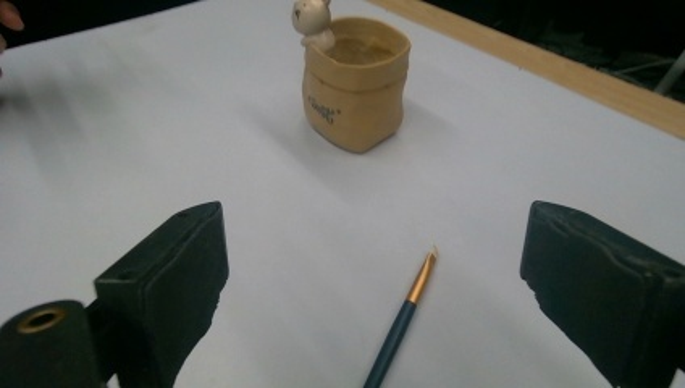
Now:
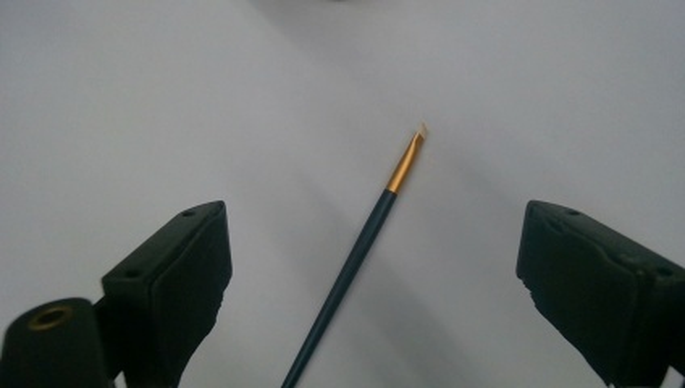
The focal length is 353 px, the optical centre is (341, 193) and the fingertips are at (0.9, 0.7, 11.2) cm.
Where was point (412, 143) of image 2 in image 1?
[427, 260]
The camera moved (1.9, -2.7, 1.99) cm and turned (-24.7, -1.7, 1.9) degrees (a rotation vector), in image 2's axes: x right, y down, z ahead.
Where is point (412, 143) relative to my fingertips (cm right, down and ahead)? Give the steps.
Match in image 1: (427, 260)
Lens distortion: small
Corrected for the turn = (427, 260) rotated by (24.7, 1.7, -1.9) degrees = (439, 102)
Shift in y = 102 − 143 = -41 px
Pixels from centre = 102 − 193 = -91 px
Depth = (focal length × move down − pixels from centre × move ahead) / shift = (353 × (-2.7) − (-91) × 1.99) / (-41) = (-953.1 − (-181.09)) / (-41) = -772.01 / (-41) = 18.8 cm
Right of the camera = (x − centre x) × depth / focal length = (412 − 341) × 18.8 / 353 = 3.8 cm
Down from the camera = (y − centre y) × depth / focal length = (143 − 193) × 18.8 / 353 = -2.7 cm
From the fingertips = (right, down, depth) − fingertips = (3.8, -2.7, 18.8) − (0.9, 0.7, 11.2) = (2.9, -3.4, 7.6) cm
Between the fingers? no
